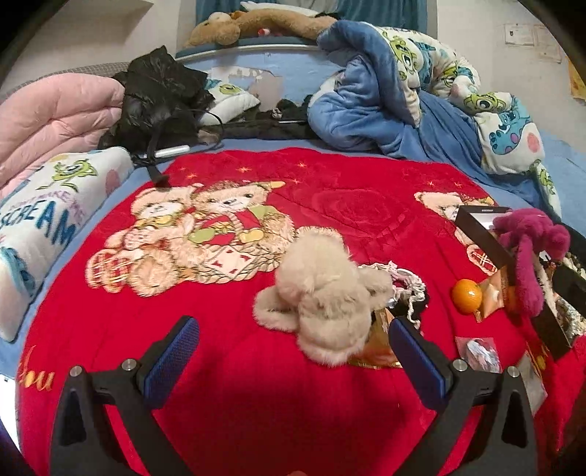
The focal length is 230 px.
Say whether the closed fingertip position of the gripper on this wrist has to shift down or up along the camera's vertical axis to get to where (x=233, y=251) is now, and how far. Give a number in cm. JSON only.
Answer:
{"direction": "up", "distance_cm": 3.4}

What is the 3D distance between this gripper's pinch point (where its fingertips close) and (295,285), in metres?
0.02

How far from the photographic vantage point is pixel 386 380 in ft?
0.47

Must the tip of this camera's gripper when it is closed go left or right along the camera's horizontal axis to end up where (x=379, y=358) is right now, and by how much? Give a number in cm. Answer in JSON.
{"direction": "right", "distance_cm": 6.6}

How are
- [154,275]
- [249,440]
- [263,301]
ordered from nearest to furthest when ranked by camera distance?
[249,440], [263,301], [154,275]

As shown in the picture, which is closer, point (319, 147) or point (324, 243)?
point (324, 243)

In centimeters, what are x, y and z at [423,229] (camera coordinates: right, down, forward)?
(21.0, -3.5, 31.7)

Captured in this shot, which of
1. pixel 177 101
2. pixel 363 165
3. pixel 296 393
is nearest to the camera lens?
pixel 296 393

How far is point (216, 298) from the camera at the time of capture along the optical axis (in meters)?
0.20

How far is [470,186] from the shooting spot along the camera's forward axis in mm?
480

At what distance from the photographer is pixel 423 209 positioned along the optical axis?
370mm

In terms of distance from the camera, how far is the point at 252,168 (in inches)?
18.59

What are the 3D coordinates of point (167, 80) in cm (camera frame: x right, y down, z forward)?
(-53.7, -73.0, 63.3)

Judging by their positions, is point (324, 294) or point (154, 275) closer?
point (324, 294)

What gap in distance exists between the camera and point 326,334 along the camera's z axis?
0.13 meters

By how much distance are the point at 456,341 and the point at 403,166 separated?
0.52 meters

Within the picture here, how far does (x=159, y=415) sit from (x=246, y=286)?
14.4 cm

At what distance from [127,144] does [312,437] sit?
0.89 metres

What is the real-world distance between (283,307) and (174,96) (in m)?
0.90

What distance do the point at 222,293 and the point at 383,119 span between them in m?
0.77

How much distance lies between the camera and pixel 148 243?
0.826 feet

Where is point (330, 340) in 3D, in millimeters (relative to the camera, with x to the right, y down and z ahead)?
(24, 57, 134)

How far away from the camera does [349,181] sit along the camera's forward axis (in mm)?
442

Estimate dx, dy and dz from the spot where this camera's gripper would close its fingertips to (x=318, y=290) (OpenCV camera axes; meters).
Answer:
(0.016, -0.010, 0.006)

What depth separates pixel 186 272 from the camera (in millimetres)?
218

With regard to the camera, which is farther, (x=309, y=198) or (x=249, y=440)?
(x=309, y=198)

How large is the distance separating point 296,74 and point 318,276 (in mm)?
1182
